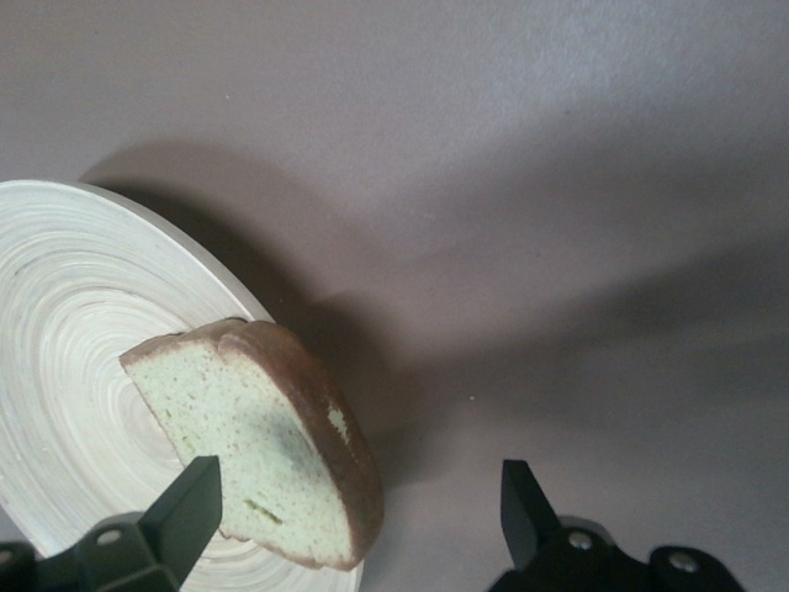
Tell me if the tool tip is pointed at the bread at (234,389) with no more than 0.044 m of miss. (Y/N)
N

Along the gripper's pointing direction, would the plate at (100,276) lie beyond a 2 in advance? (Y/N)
Y

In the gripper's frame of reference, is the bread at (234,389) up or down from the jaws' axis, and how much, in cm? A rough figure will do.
Move the gripper 2 cm up.

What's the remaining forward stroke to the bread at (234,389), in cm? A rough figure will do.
About 2 cm along the axis.

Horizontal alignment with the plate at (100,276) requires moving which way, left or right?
Left, I think.

